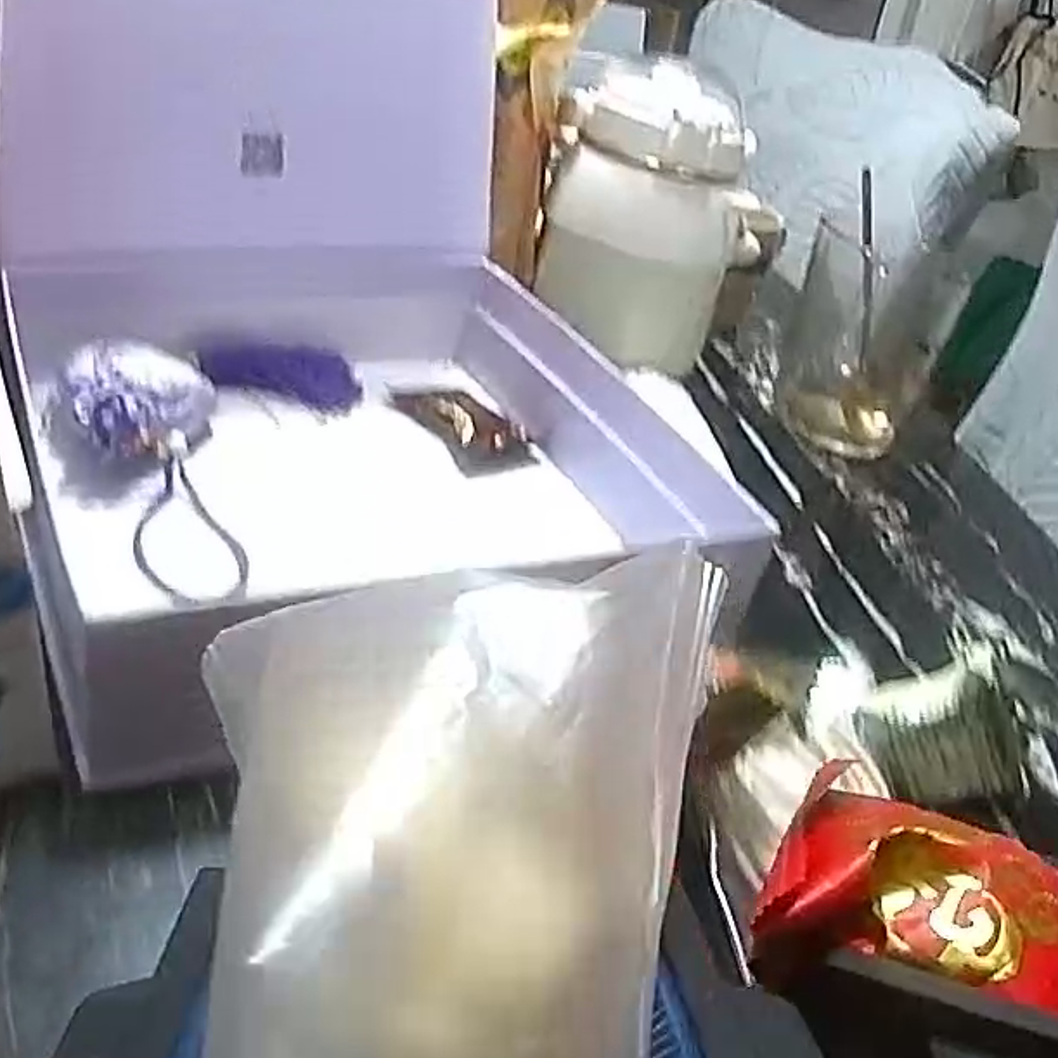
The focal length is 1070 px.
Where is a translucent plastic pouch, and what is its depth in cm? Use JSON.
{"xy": [454, 825], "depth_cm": 10.6}
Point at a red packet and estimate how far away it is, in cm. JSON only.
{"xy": [887, 878], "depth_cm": 11.9}
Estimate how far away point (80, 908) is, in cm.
24.5
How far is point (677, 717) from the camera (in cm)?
11.1
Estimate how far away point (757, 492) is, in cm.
47.3
